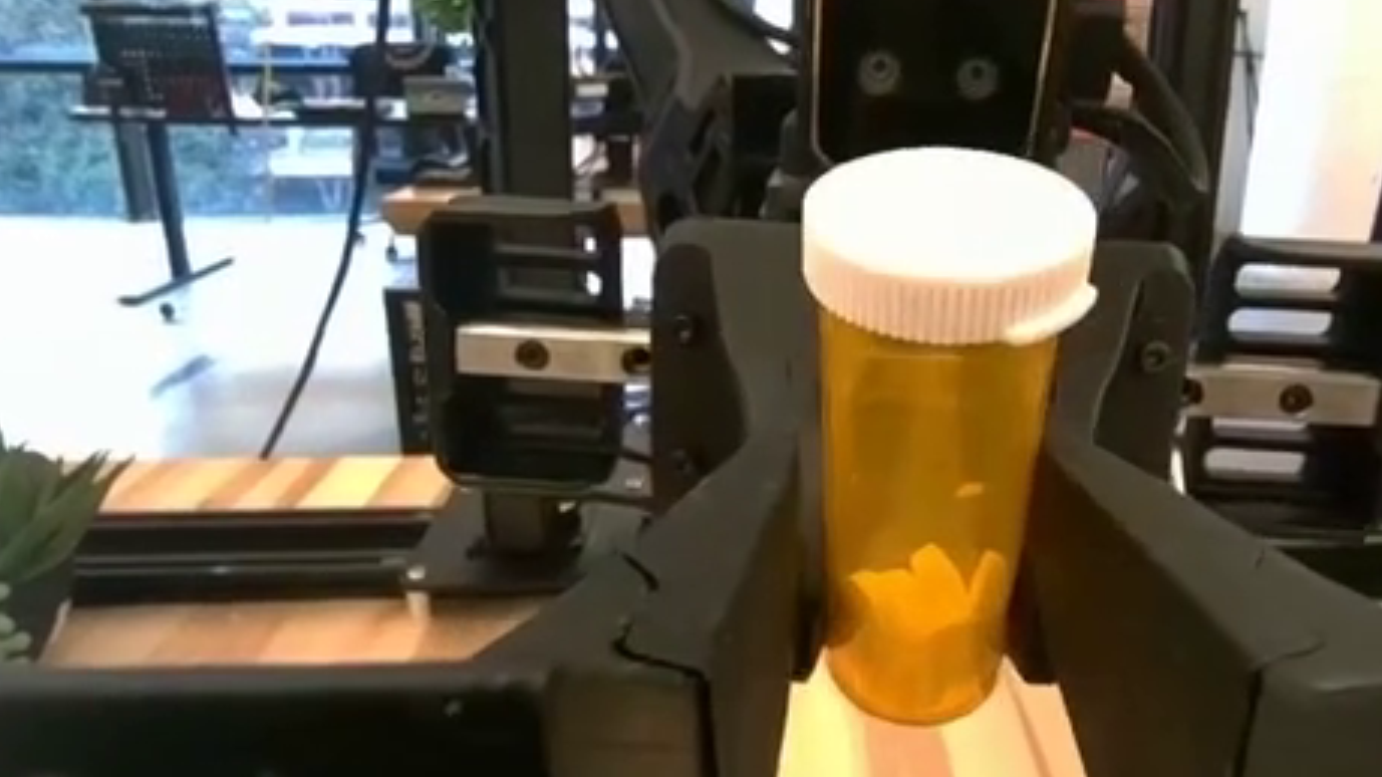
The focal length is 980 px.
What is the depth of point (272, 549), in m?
0.575
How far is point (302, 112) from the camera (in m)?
3.838
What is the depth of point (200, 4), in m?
3.718
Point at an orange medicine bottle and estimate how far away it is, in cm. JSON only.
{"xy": [946, 230], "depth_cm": 8.4}
